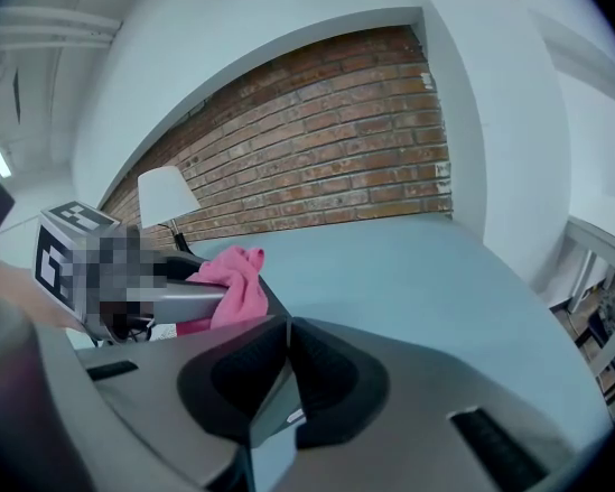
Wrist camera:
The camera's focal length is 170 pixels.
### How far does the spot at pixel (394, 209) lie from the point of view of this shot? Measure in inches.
21.5 in

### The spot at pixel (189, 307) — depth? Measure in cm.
11.8 cm

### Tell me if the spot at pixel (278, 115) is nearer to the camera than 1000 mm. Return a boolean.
True

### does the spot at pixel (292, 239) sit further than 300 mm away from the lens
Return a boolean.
True

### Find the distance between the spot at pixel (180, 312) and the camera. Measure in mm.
114 mm

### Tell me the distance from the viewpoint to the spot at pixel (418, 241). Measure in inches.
15.0 in

